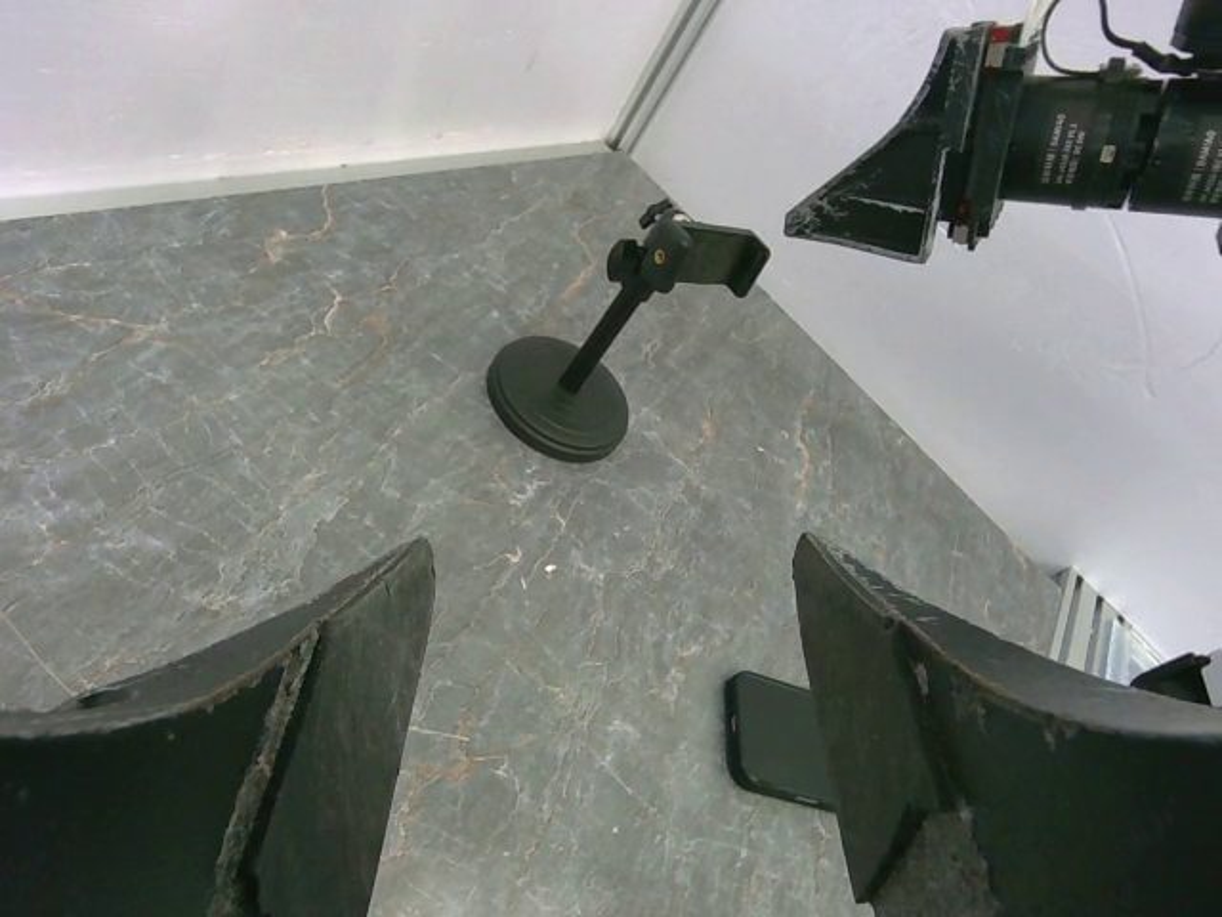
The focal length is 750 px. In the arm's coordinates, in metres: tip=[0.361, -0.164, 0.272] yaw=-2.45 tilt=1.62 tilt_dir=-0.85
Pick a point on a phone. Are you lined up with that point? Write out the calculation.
Phone: pixel (774, 744)
Spot straight below the gripper: (350, 873)
Error right in the image ≈ 0.236 m
Error up in the image ≈ 0.100 m
Image right, in the arm's axes = (cos(yaw), sin(yaw)) = (cos(-2.45), sin(-2.45)) = (-0.770, -0.638)
Image up, in the arm's axes = (-sin(yaw), cos(yaw)) = (0.638, -0.770)
Move = error right · image right + error up · image up = 0.236 · (-0.770, -0.638) + 0.100 · (0.638, -0.770) = (-0.118, -0.228) m
New position = tip + move = (0.361, -0.164) + (-0.118, -0.228) = (0.243, -0.392) m
Distance to move = √((-0.118)² + (-0.228)²) = 0.257 m
Lined up (within 0.02 m)? 0.257 ≥ 0.02, so no
